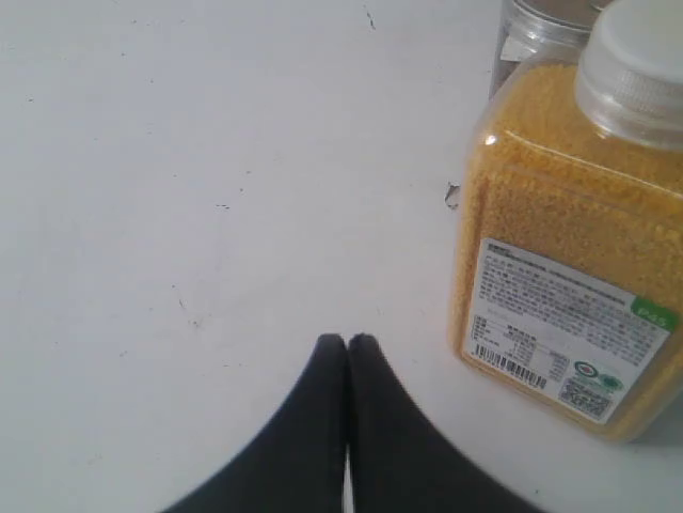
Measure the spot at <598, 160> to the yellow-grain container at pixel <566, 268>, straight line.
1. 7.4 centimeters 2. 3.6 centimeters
2

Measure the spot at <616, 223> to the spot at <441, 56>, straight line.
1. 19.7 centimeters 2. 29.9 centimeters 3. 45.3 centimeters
2

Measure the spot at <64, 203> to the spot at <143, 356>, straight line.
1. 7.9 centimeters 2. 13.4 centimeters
2

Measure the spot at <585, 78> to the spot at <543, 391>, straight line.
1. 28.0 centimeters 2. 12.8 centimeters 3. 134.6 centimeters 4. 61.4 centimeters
2

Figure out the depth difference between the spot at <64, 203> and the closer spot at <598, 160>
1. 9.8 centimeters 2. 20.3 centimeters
2

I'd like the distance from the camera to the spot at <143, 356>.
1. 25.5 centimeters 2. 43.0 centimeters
1

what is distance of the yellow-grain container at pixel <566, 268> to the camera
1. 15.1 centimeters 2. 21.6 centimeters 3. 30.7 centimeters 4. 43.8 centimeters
1

